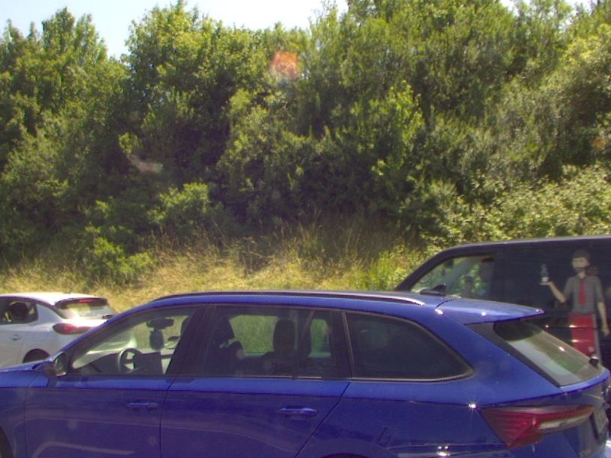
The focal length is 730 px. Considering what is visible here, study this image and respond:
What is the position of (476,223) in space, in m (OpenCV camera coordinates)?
(4.37, -0.11, 19.79)

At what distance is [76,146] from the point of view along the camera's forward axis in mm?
30238

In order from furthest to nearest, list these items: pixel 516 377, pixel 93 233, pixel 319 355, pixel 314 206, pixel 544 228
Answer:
pixel 93 233
pixel 314 206
pixel 544 228
pixel 319 355
pixel 516 377

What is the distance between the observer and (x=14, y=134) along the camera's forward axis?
2973 cm

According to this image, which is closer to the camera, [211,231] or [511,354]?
[511,354]

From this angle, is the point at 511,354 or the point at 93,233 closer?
the point at 511,354

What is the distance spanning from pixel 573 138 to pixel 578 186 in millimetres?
3146

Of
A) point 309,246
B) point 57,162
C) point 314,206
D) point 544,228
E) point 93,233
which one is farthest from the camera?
point 57,162

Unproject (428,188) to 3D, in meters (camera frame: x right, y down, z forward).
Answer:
(3.39, -1.06, 21.56)

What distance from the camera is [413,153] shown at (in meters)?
22.4

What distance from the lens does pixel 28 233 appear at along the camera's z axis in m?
26.7

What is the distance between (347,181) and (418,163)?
2156 millimetres

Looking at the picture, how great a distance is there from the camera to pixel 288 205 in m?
23.7

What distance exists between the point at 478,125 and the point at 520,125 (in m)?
1.30

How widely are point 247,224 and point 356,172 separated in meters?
3.98

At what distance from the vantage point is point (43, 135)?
28.5 metres

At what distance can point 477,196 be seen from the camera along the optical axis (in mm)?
20831

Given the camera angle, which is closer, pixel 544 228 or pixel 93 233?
pixel 544 228

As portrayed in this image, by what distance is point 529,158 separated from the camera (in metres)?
21.1

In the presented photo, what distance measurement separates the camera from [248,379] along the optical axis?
3.90 meters

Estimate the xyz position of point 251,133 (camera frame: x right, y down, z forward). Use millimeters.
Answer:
(-1913, -3161, 25696)

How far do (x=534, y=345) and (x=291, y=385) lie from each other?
1172 millimetres

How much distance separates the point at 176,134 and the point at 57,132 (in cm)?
652
